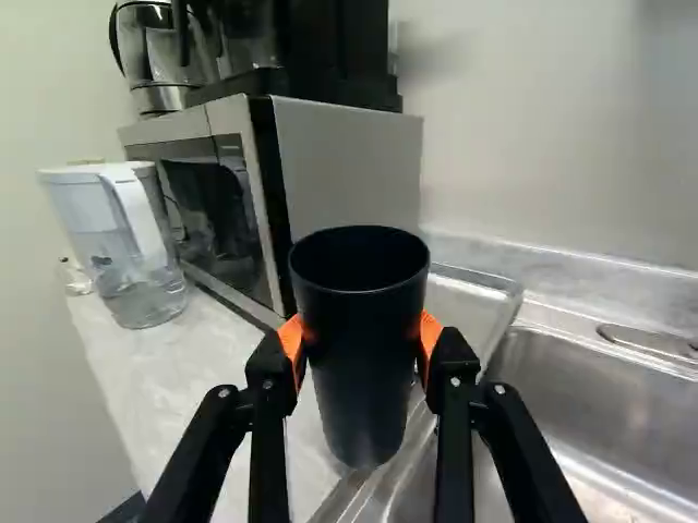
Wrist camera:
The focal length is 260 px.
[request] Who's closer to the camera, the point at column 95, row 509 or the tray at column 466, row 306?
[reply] The tray at column 466, row 306 is nearer the lens.
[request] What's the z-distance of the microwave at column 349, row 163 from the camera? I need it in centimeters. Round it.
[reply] Roughly 37 centimeters from the viewpoint.
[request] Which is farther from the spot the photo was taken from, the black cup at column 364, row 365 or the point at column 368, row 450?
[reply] It's the point at column 368, row 450.
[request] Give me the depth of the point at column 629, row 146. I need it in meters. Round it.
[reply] Somewhere near 0.39 meters.
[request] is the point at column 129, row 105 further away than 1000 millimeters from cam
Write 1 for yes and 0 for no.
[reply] 0
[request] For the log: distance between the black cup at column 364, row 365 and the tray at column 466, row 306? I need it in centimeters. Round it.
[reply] It's about 40 centimeters.
